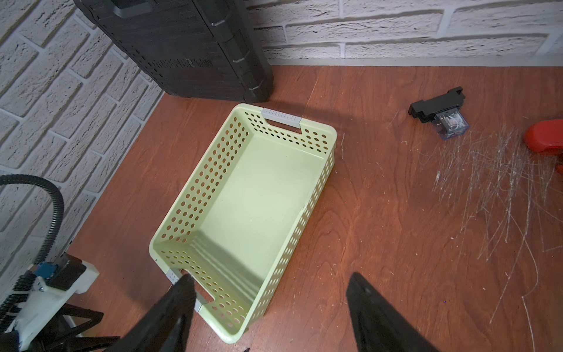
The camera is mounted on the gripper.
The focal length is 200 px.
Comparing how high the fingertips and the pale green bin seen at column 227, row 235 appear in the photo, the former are lower.
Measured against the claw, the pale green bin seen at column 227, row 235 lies left.
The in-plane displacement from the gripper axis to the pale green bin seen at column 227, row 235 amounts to 8.0cm to the left and 18.5cm down.
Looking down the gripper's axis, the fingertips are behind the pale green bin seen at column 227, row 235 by 22.7cm.
